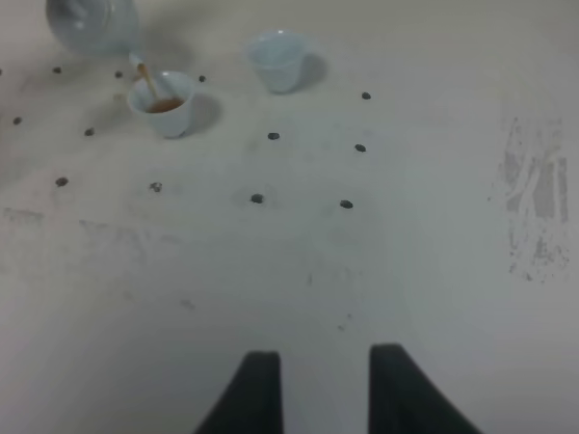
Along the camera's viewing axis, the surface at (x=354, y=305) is 433 millimeters out.
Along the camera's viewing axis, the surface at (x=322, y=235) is 477 millimeters out.
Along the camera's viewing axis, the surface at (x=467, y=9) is 655 millimeters out.
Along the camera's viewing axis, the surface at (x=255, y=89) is 600 millimeters out.
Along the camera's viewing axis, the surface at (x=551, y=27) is 622 millimeters out.
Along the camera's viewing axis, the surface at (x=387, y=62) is 610 millimeters out.
